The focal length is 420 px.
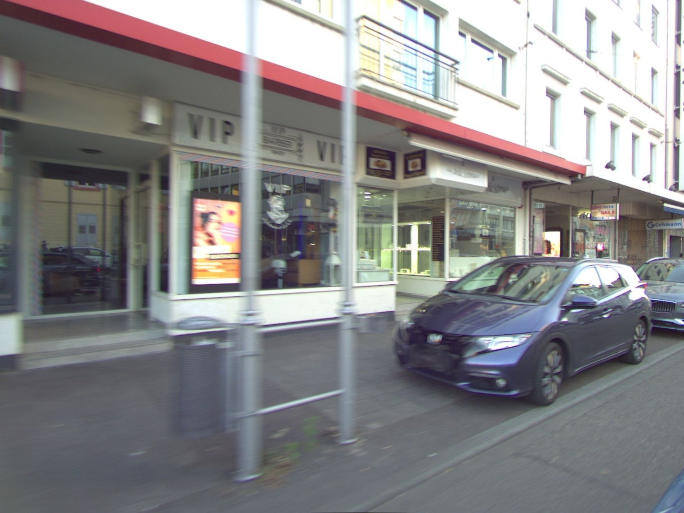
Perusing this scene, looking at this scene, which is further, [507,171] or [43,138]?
[507,171]

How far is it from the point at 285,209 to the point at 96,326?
479cm

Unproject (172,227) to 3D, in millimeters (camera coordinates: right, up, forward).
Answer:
(-2330, 391, 5984)

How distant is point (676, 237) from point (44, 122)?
90.0 feet

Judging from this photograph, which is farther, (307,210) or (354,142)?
(307,210)

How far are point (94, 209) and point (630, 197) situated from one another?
1783 centimetres

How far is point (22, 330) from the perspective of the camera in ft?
19.4

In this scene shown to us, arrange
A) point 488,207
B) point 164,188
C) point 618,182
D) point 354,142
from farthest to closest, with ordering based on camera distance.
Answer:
point 164,188 > point 618,182 > point 488,207 > point 354,142

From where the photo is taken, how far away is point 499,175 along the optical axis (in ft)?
34.7

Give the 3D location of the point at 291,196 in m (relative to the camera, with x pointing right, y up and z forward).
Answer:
(-1.11, 1.27, 9.43)

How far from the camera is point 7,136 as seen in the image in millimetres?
5777

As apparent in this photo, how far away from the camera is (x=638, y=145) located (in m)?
17.6

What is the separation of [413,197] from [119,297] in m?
6.74

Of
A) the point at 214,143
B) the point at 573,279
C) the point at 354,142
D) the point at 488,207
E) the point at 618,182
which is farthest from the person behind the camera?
the point at 618,182

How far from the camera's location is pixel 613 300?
16.8 feet

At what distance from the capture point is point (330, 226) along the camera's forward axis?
821cm

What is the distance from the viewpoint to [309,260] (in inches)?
329

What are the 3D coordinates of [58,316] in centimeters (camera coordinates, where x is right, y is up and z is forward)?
(-463, -94, 718)

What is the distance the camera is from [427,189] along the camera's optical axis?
894 centimetres

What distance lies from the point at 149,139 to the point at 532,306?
5.20 meters

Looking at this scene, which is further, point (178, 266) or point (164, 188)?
point (164, 188)

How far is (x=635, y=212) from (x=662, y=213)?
79.4 inches

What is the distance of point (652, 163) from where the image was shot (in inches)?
713
